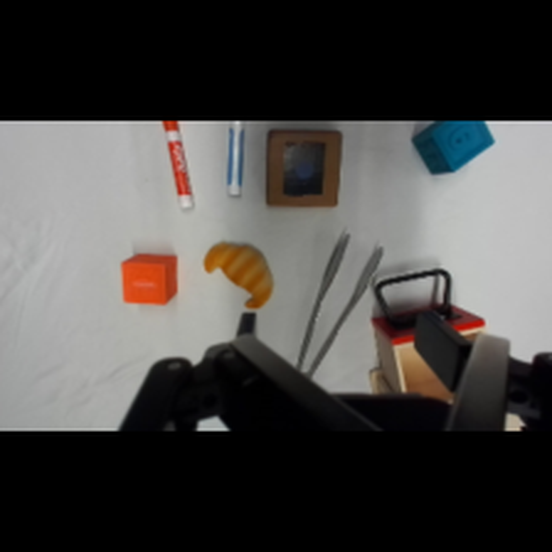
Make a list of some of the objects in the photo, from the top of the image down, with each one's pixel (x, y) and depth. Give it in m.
- brown square box: [277, 139], 0.357 m
- blue cube: [447, 146], 0.351 m
- blue marker: [235, 161], 0.384 m
- red marker: [186, 198], 0.394 m
- metal tongs: [343, 242], 0.429 m
- toy croissant: [242, 264], 0.414 m
- orange cube: [151, 279], 0.388 m
- wooden box with handle: [469, 324], 0.388 m

